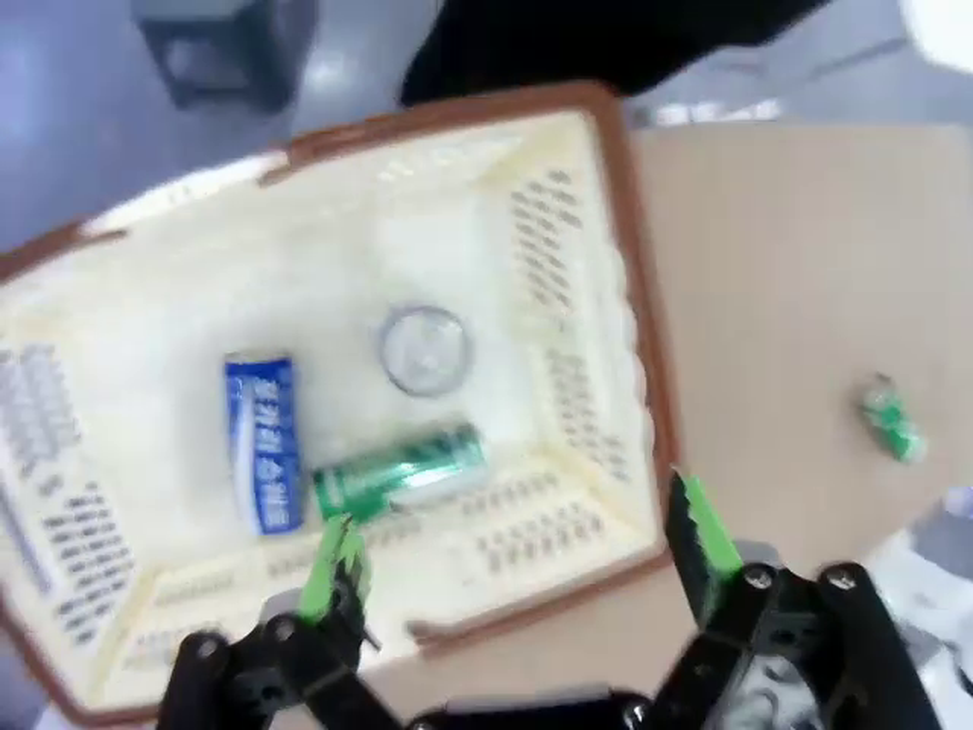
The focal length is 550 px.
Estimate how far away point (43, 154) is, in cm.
89.7
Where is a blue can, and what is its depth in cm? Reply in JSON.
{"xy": [263, 461], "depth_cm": 36.7}
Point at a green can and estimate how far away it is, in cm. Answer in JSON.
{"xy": [399, 470], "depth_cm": 39.5}
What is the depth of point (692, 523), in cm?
12.1
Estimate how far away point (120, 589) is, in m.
0.333
